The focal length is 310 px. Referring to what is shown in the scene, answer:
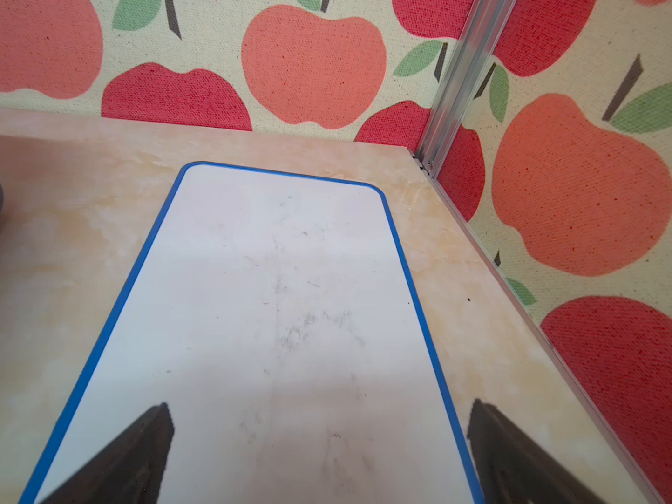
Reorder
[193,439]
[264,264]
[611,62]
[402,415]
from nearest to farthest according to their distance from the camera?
[193,439]
[402,415]
[264,264]
[611,62]

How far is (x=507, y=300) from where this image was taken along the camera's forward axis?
0.309 meters

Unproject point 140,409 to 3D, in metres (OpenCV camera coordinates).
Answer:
(-0.101, 0.076, 0.155)

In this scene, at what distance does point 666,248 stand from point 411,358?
8.58 inches

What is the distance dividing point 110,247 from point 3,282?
6.1cm

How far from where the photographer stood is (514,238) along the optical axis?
1.270 ft

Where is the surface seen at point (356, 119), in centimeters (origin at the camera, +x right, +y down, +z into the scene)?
(2.9, -18.1, 46.1)

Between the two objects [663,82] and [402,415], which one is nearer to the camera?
[402,415]

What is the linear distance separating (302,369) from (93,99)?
0.410 m

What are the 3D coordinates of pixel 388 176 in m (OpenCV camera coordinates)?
(0.069, -0.094, 0.423)

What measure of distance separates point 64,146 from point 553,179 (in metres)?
0.504

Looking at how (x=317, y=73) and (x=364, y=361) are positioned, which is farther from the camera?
(x=317, y=73)

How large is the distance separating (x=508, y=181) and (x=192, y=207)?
1.182 feet

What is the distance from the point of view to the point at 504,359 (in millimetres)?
256

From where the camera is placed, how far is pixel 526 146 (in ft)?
1.222

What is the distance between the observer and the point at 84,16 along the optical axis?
320mm

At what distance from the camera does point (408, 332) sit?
9.38 inches

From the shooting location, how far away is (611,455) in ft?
0.731

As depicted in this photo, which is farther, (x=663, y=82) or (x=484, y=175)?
(x=484, y=175)

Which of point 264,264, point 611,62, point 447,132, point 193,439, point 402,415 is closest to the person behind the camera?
point 193,439

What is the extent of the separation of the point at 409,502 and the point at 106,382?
0.555 ft

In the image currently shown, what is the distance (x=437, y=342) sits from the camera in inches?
9.90

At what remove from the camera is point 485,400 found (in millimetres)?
227
